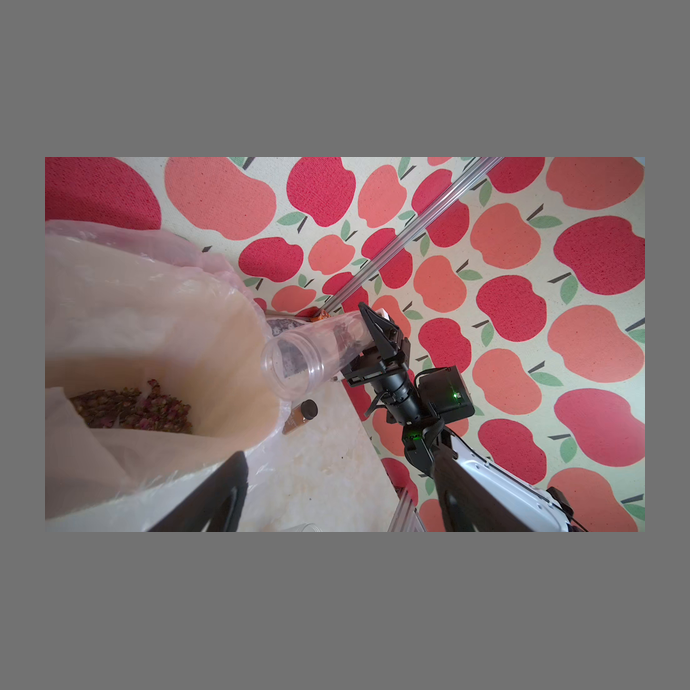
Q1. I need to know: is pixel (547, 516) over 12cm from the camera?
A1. Yes

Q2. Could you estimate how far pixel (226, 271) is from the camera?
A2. 27.9cm

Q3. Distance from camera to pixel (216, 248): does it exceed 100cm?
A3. No

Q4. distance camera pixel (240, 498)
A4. 8.8cm

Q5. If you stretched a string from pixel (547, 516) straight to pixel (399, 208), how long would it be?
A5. 70.8cm

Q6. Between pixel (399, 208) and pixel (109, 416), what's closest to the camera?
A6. Pixel (109, 416)

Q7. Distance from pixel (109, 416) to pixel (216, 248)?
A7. 32.7cm

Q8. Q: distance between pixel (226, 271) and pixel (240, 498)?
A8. 26.5cm

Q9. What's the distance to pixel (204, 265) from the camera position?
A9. 26.4cm

